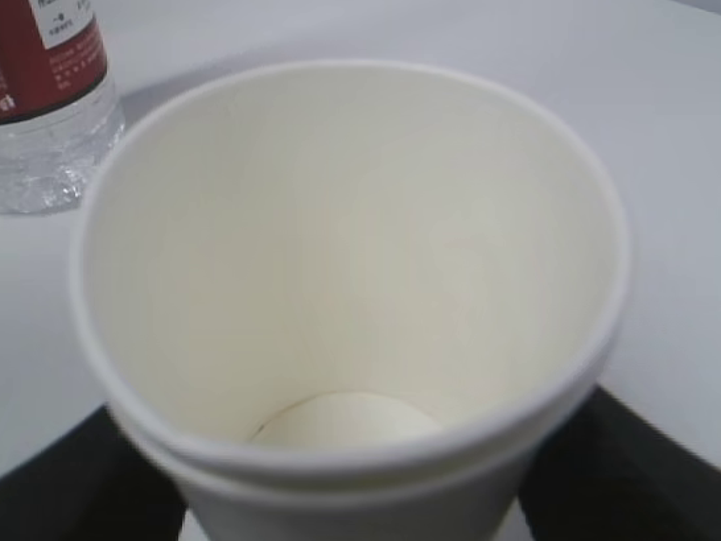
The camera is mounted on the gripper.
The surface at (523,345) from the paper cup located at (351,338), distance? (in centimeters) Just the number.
4.5

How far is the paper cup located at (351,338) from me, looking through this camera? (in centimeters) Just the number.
14.4

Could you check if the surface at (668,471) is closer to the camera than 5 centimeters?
No.

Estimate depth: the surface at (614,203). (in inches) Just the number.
3.5

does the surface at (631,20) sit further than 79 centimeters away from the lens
No.

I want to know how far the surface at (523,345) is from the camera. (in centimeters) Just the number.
11.0

